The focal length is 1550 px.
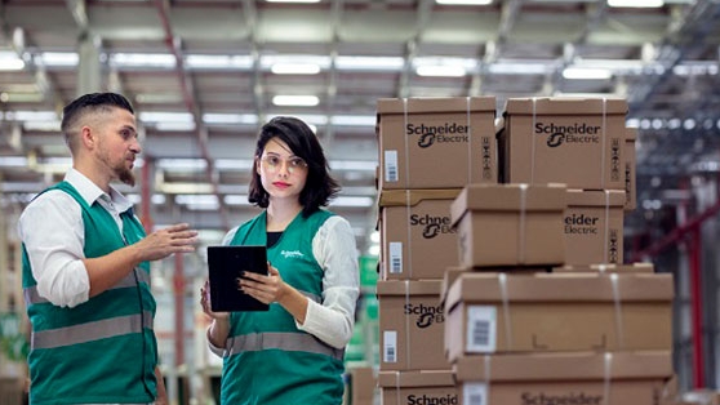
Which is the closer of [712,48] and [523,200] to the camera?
[523,200]

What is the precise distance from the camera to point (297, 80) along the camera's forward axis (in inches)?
964

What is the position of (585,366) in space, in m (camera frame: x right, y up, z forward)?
(0.69, -0.50, 4.75)

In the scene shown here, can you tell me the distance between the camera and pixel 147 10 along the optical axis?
2113 centimetres

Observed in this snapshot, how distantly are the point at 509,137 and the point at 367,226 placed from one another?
31141mm

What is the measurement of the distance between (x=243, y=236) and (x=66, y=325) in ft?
2.82

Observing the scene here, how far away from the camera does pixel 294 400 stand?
16.0 feet

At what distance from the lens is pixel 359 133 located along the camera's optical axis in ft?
93.6

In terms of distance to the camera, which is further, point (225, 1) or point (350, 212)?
point (350, 212)

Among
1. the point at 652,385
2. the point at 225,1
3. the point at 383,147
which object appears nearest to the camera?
the point at 652,385

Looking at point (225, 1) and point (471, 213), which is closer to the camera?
point (471, 213)

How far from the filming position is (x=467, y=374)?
476cm

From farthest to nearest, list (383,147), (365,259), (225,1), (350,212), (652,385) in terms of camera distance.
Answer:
(350,212) → (365,259) → (225,1) → (383,147) → (652,385)

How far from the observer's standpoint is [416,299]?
20.7 ft

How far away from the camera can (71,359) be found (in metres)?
4.59

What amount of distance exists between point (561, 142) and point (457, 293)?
57.6 inches

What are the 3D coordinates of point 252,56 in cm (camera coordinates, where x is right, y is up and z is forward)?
(-157, 213, 2253)

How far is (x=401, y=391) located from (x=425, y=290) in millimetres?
424

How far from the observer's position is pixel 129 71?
23.8 metres

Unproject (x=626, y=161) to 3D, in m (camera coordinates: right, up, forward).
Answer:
(1.07, 0.16, 6.19)

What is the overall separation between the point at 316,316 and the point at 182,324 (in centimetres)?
3225

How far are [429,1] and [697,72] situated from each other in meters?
4.99

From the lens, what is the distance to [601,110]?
6166mm
